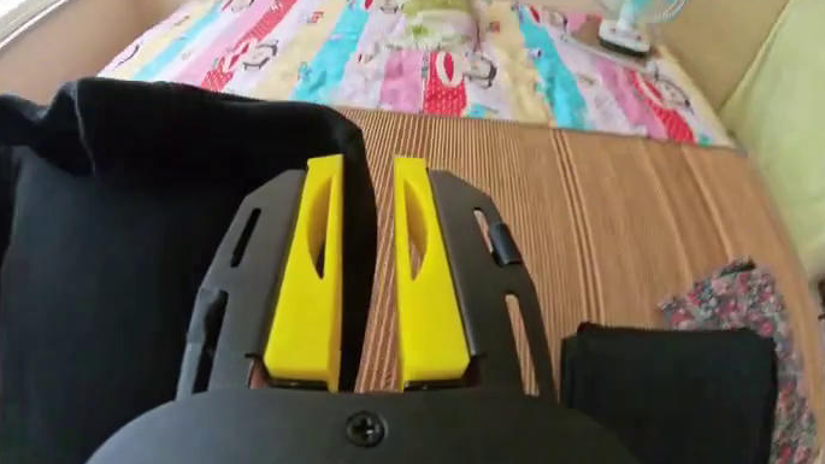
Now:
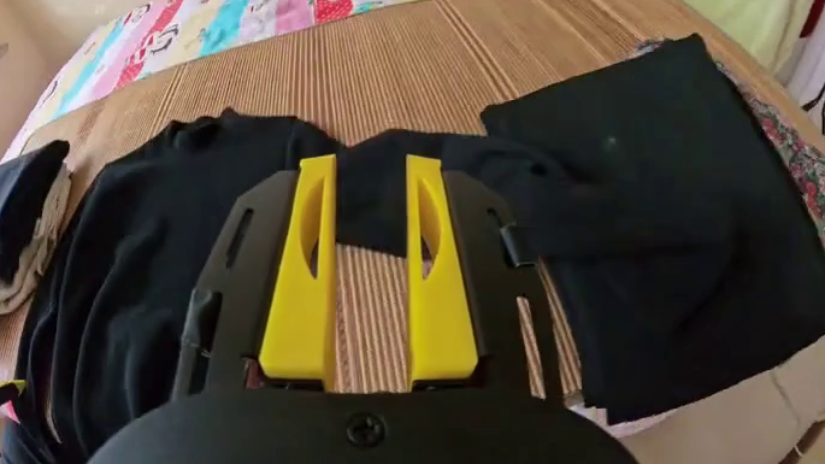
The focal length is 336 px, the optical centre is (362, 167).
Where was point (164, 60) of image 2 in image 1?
[255, 83]
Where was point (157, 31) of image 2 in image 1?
[255, 39]
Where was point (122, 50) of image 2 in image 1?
[214, 42]
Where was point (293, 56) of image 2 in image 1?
[393, 145]
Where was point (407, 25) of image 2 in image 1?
[518, 158]
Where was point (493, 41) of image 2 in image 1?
[596, 214]
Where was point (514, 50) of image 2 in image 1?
[613, 233]
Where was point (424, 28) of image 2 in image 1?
[534, 168]
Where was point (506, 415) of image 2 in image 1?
on the gripper
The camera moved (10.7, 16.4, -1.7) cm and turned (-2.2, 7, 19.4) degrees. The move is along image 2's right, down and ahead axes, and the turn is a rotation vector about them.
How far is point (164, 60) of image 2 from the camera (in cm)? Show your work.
In image 1: (255, 83)
Lens distortion: too large to triangulate
Estimated depth ≈ 80.9 cm
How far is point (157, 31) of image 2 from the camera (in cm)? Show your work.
In image 1: (255, 39)
Lens distortion: too large to triangulate
Estimated depth ≈ 98.3 cm
